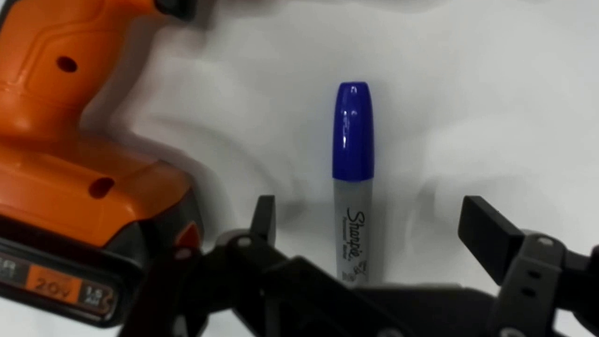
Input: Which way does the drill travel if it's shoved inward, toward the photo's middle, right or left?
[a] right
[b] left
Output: [a] right
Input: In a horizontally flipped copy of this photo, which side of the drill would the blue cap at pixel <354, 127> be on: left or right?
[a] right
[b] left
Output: [b] left
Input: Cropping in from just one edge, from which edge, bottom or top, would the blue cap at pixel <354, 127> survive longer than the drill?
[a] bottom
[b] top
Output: [a] bottom
